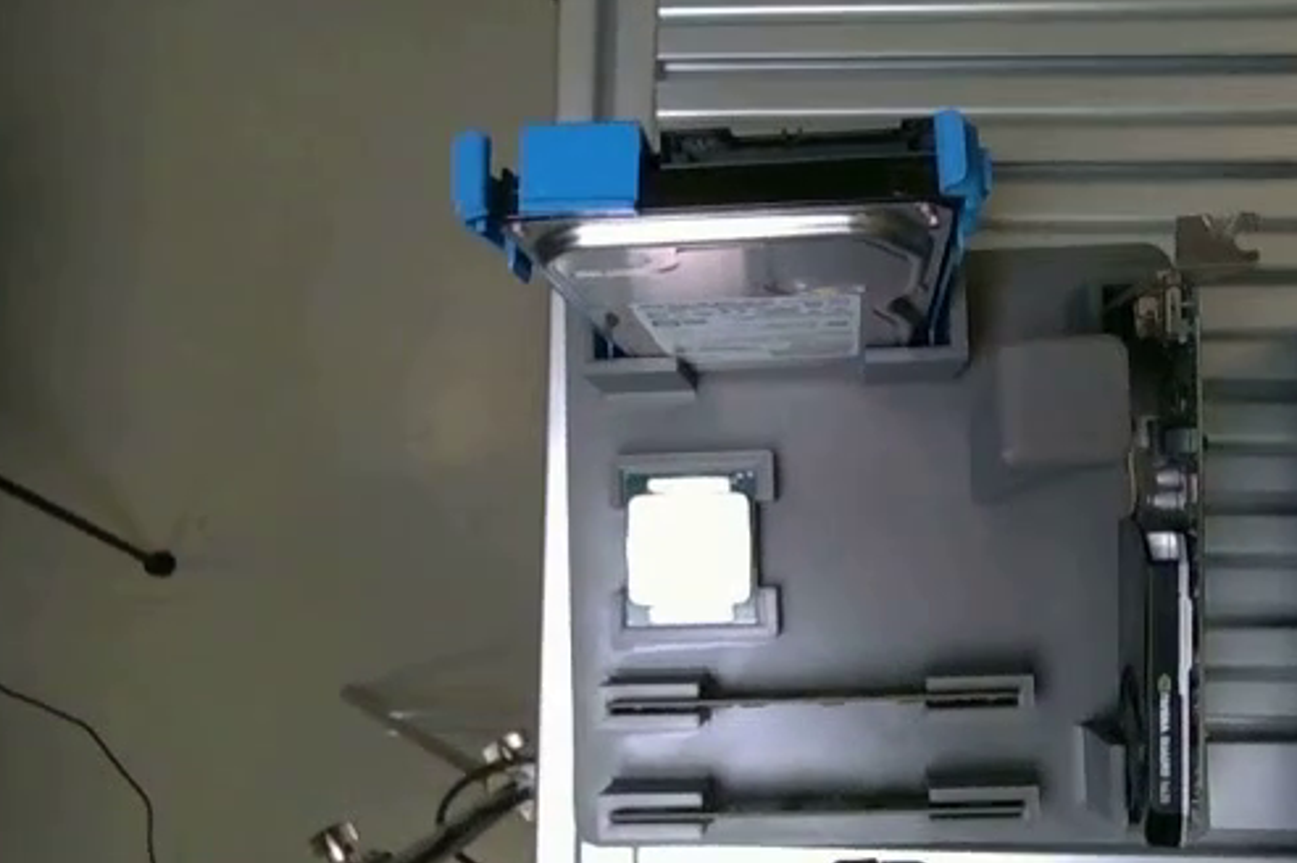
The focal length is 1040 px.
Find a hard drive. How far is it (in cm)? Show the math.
Position in the image: (711, 246)
Endpoints: (507, 249), (965, 237)
Size in pixels = √((965 - 507)² + (249 - 237)²) = 458 px
Real size ≈ 10.9 cm
Distance = focal length × real size / size in pixels = 1040 × 10.9 / 458 = 24.8 cm
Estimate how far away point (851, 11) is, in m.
0.385
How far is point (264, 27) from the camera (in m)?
1.338
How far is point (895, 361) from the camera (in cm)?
33.4
